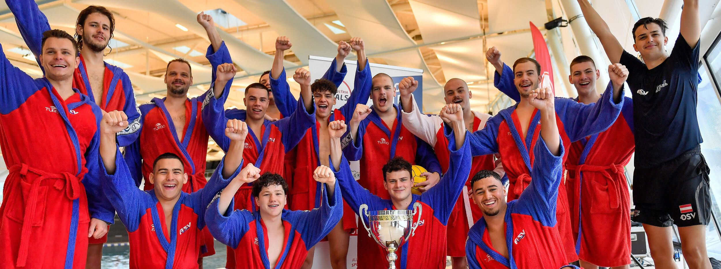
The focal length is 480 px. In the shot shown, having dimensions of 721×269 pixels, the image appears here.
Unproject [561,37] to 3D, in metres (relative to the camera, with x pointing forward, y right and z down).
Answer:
(10.42, 4.36, -2.11)

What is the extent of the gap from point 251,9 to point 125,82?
7.68 meters

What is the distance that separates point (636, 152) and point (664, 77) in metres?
0.59

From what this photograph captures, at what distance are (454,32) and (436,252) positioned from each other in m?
10.3

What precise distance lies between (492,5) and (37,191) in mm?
10621

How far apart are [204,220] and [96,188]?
0.75 meters

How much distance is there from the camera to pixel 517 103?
4.05 metres

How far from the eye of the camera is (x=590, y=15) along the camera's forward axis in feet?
13.7

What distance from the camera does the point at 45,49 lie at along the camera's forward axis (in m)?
3.03

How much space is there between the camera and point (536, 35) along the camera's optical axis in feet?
28.6

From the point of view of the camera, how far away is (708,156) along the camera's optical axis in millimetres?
5188

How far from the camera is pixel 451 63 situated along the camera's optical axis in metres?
16.7

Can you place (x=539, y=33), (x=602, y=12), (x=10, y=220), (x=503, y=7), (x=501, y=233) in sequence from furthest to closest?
(x=503, y=7) → (x=539, y=33) → (x=602, y=12) → (x=501, y=233) → (x=10, y=220)

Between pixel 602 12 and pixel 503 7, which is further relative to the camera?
pixel 503 7

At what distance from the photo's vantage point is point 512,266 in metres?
3.15

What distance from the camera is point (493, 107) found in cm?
2061

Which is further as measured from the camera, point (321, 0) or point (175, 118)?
point (321, 0)

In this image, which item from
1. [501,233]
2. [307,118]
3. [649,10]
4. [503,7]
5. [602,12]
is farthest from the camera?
[503,7]

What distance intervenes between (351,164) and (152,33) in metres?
13.3

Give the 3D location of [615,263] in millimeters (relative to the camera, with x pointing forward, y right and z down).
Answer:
(3652, 1938, 976)

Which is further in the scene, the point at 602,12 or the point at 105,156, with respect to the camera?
the point at 602,12

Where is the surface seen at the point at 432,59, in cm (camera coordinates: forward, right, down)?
(2089, 312, -326)

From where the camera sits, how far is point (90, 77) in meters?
3.71
